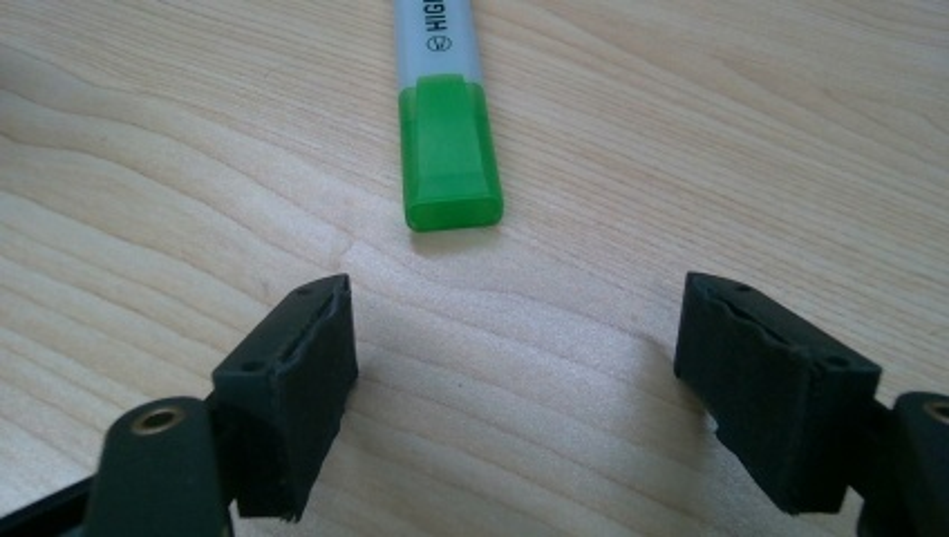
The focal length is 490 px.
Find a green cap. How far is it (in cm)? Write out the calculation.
Location: (448, 164)
Endpoints: (404, 156), (490, 147)
Size in pixels = sqrt((490 - 404)^2 + (156 - 147)^2) = 86 px
True size ≈ 2.2 cm
Depth = focal length * true size / size in pixels = 490 * 2.2 / 86 = 12.5 cm
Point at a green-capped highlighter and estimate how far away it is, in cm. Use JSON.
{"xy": [453, 195], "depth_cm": 11.6}
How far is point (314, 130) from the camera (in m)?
0.144
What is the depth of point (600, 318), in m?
0.116
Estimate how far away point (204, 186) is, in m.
0.133
